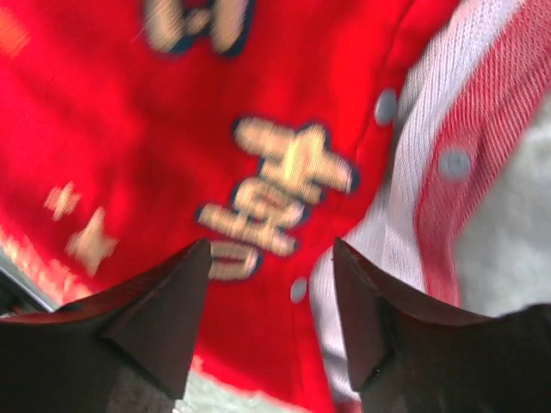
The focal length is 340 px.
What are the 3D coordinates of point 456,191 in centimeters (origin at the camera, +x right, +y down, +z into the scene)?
(7.9, -0.6, 15.3)

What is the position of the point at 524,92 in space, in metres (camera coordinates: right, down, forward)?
(0.095, -0.044, 0.131)

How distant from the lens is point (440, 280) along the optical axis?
169mm

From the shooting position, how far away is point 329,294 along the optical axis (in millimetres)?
220

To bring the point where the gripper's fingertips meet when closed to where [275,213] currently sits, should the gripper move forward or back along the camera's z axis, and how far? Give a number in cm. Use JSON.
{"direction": "forward", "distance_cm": 3.7}

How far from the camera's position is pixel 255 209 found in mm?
183

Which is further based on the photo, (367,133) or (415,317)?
(367,133)

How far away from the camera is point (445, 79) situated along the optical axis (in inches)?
5.33

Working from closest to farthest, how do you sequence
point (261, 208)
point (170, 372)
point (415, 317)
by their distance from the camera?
point (415, 317) → point (170, 372) → point (261, 208)

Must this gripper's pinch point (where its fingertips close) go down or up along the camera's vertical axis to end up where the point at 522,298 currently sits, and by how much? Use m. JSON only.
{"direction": "down", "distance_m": 0.028}

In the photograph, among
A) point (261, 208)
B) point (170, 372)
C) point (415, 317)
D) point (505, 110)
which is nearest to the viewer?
point (415, 317)

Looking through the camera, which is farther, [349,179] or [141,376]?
[349,179]

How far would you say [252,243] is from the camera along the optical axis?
0.630 feet

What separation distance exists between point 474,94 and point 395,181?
49 mm

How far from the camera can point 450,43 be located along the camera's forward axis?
0.427 feet

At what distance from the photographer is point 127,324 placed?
0.072 m

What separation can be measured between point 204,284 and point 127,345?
0.220ft

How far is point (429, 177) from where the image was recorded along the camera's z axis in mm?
154

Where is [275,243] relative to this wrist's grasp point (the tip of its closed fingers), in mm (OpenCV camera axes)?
(1, 4, 47)

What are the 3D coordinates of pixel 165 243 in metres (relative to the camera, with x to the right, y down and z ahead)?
(-0.062, 0.020, 0.180)

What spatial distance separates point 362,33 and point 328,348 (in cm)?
20.3

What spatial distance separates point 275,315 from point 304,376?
0.055 metres

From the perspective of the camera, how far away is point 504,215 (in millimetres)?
154

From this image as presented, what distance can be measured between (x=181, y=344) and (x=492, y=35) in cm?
15.6

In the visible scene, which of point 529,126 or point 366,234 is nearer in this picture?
point 529,126

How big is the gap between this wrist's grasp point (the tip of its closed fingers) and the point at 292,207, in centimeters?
4.0
